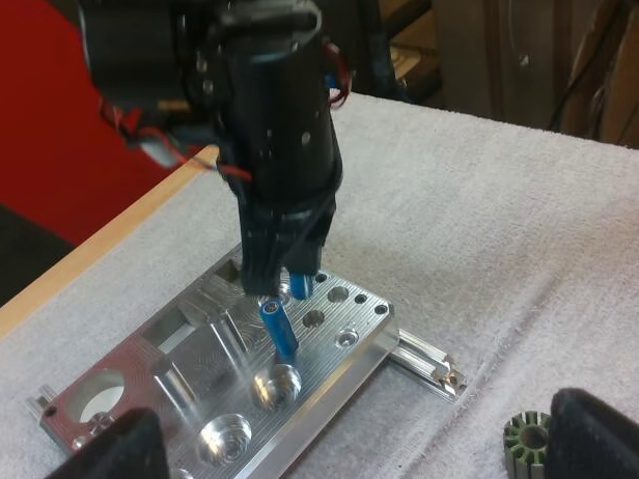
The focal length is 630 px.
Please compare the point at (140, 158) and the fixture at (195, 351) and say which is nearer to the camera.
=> The fixture at (195, 351)
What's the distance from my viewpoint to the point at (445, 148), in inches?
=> 27.4 in
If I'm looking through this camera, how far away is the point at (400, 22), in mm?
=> 1569 mm
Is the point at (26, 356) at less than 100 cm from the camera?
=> Yep
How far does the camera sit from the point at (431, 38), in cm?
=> 175.5 cm
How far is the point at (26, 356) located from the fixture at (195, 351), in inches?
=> 8.6 in
